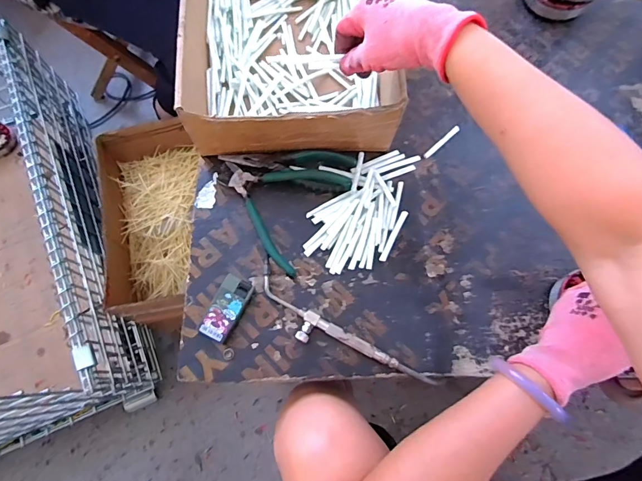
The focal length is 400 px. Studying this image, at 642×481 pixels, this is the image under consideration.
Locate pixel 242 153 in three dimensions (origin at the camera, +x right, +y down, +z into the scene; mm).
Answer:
(-95, -104, 472)

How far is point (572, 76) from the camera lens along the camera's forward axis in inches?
21.61

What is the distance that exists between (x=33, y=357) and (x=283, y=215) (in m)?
0.743

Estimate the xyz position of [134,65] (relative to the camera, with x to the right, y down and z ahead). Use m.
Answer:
(-0.469, -0.438, 0.977)

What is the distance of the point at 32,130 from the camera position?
74.2 cm

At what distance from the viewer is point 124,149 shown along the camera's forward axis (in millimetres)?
848

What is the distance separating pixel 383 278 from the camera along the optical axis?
0.441 metres

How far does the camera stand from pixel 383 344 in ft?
1.368

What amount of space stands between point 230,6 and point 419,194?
0.357 metres

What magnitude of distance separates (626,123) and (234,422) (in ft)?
2.978

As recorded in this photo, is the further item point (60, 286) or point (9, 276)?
point (9, 276)

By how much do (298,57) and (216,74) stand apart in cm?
11.1

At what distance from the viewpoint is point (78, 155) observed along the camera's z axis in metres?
0.895

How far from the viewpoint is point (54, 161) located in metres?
0.764

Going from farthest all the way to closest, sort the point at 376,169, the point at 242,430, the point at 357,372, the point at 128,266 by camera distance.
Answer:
the point at 242,430
the point at 128,266
the point at 376,169
the point at 357,372

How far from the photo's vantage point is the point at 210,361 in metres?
0.404

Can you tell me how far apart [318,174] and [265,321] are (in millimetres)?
176

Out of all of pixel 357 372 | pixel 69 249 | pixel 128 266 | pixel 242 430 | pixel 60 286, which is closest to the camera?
pixel 357 372

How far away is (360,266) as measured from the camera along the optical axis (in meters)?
0.441

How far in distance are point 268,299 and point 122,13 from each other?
0.691 meters

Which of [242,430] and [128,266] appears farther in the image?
[242,430]

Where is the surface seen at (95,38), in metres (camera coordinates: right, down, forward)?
(-0.526, -0.471, 0.906)

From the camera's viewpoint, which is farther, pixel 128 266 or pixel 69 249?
pixel 128 266
